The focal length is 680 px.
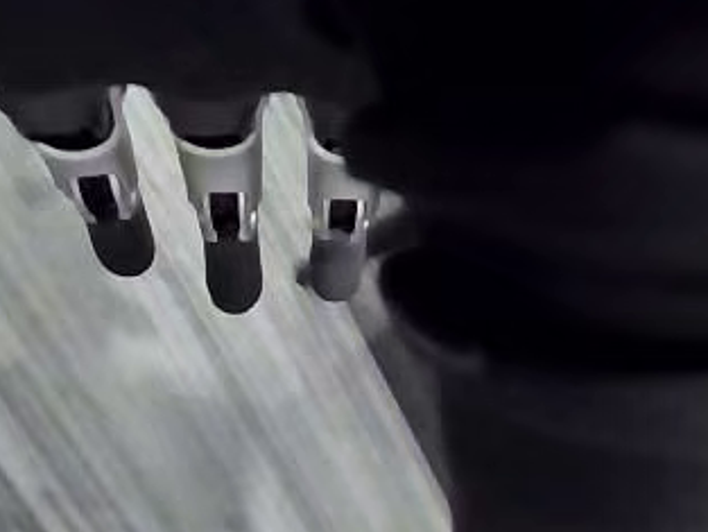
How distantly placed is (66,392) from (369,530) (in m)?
0.36

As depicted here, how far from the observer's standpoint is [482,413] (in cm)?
8.1

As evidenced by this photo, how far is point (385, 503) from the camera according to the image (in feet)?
2.41

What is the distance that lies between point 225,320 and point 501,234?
1.951ft

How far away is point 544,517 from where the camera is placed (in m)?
0.08

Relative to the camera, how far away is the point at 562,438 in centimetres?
7.6

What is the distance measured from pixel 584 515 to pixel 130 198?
0.408 feet

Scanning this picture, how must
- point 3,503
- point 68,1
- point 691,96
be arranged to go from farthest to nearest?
1. point 3,503
2. point 68,1
3. point 691,96

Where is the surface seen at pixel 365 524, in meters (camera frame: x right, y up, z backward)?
(0.013, -0.281, -0.713)

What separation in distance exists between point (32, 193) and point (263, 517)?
36.2 cm

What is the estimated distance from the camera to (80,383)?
0.56m

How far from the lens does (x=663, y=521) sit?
0.244ft

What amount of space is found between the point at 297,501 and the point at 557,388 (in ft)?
2.11

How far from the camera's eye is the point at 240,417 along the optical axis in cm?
64.3

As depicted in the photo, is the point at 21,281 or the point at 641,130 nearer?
the point at 641,130

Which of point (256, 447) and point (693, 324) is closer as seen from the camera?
point (693, 324)

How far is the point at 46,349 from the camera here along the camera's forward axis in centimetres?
55.2

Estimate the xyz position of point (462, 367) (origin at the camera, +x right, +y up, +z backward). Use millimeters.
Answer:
(13, -12, -80)

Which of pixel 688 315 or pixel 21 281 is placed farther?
pixel 21 281

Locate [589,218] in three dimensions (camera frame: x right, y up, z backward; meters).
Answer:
(0.022, 0.004, -0.068)

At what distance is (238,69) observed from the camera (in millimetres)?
88

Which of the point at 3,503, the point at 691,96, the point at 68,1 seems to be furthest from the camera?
the point at 3,503

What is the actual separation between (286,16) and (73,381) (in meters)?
0.55
